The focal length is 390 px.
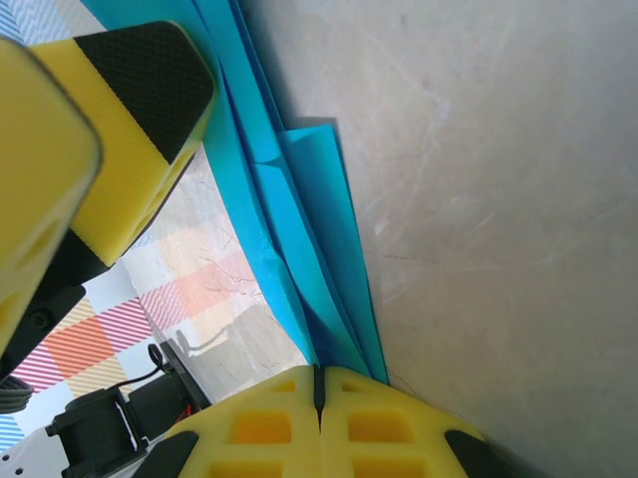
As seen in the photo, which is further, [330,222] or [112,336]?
[112,336]

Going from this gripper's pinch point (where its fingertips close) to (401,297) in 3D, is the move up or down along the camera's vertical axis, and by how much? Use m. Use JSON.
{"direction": "up", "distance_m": 0.026}

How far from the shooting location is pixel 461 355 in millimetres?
59

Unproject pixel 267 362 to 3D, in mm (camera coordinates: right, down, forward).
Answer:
(-18, 48, 153)

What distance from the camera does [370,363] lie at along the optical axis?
0.081 meters

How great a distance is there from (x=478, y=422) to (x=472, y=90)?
0.050m

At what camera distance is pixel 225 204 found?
0.330 ft

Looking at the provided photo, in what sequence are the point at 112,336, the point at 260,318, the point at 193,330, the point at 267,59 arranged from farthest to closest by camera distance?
the point at 112,336, the point at 193,330, the point at 260,318, the point at 267,59

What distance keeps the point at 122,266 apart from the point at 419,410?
75.0 cm

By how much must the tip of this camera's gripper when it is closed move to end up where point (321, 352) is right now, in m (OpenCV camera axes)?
(0.000, -0.009, -0.002)

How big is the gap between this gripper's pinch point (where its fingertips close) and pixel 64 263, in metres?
0.075

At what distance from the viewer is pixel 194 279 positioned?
0.677ft

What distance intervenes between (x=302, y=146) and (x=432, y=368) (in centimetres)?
4.4

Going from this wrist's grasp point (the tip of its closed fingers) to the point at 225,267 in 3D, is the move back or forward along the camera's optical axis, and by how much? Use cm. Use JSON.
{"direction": "forward", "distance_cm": 5.4}

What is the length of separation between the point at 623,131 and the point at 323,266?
0.053 m

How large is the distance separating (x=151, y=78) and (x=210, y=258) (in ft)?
0.304

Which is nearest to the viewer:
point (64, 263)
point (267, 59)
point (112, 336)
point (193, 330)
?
point (267, 59)

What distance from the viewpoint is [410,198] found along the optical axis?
0.055 meters

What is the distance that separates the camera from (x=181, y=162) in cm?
9.4

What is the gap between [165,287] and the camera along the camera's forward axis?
0.323 m

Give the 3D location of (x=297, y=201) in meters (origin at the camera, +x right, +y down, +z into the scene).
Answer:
(-0.003, -0.007, 0.075)

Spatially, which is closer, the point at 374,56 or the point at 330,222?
the point at 374,56

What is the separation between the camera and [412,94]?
0.047 metres

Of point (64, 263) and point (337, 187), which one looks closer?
point (337, 187)

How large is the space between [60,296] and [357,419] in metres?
0.091

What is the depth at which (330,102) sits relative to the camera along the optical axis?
0.061 metres

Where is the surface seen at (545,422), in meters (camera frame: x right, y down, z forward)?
(0.030, 0.024, 0.050)
